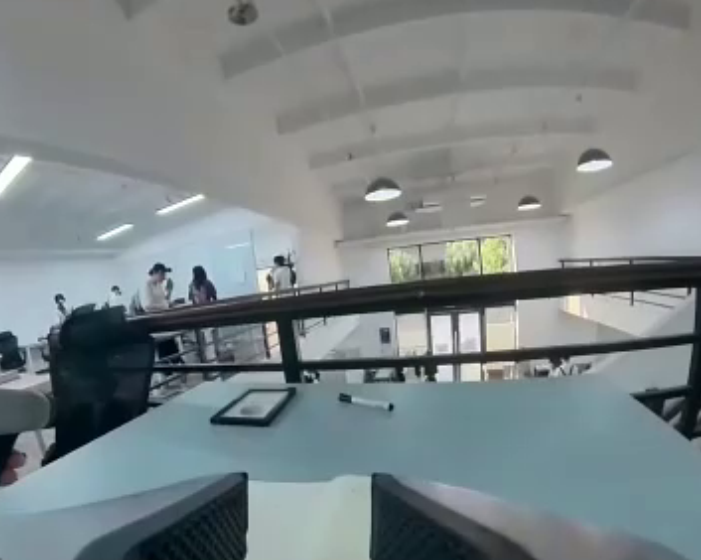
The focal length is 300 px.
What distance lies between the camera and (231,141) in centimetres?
342.1

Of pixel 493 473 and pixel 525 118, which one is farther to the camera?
pixel 525 118

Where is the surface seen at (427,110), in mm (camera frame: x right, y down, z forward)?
(1202, -2579, 4345)

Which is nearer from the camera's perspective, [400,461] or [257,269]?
[400,461]

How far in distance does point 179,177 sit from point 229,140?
1.099 metres

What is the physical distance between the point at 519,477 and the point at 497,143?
6.050 m

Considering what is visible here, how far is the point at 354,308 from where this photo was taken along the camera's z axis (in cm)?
88.3

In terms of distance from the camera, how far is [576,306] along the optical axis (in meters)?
5.312

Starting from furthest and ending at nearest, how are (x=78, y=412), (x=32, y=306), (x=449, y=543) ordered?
1. (x=32, y=306)
2. (x=78, y=412)
3. (x=449, y=543)

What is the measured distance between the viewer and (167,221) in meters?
5.159

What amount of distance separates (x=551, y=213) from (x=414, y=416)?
22.705ft

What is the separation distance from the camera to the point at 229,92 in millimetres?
3275

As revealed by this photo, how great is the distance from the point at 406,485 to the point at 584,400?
688 millimetres

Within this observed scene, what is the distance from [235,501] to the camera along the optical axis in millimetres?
72

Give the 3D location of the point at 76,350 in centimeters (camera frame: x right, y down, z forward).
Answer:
(-112.2, 25.4, 90.4)

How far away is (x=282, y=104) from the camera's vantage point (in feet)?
12.880

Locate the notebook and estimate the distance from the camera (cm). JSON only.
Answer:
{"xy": [304, 555], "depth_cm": 23.3}

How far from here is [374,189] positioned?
4.137 meters
